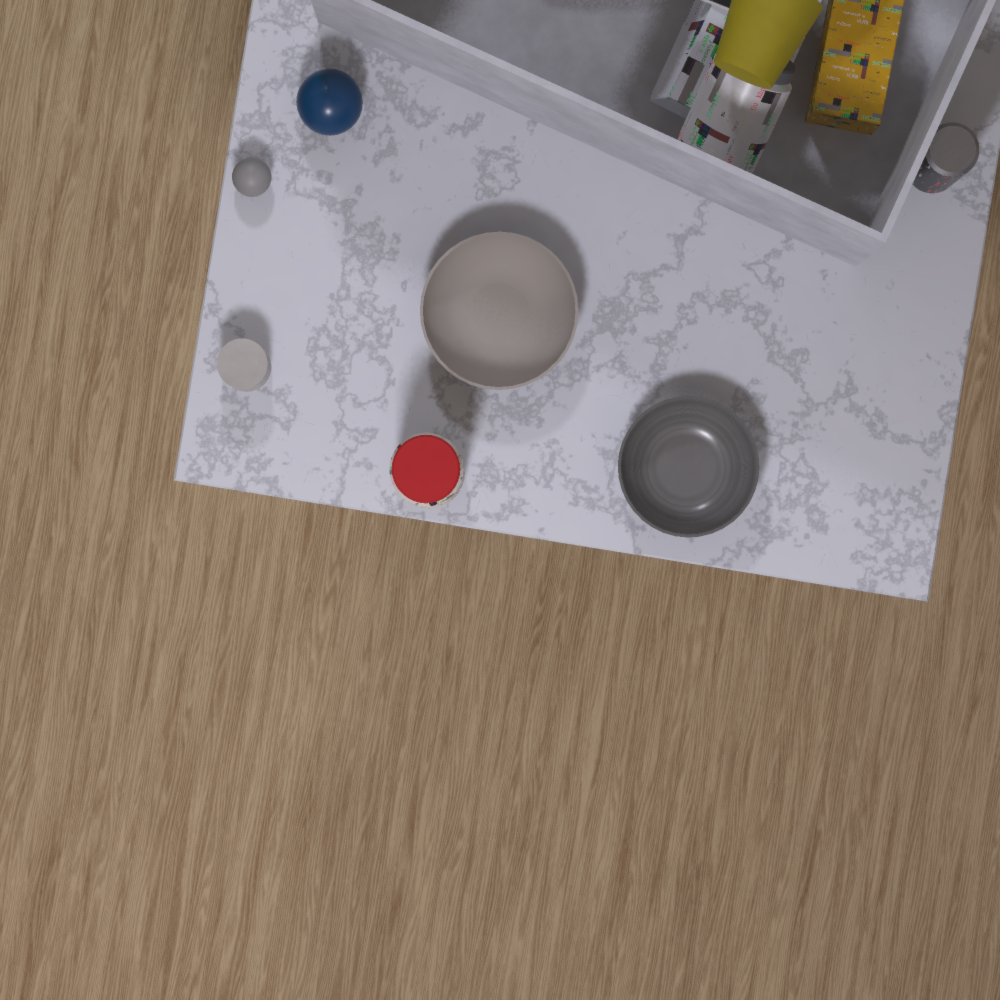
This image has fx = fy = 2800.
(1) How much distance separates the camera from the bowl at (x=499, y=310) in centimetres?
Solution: About 283 cm.
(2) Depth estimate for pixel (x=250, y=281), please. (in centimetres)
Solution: About 284 cm.
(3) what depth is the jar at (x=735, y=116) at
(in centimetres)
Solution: About 270 cm.
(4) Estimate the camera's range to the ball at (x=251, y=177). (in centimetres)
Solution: About 280 cm.
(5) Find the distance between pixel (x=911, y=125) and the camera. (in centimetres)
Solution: About 284 cm.
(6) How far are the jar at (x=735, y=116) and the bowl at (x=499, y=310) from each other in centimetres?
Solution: About 32 cm.
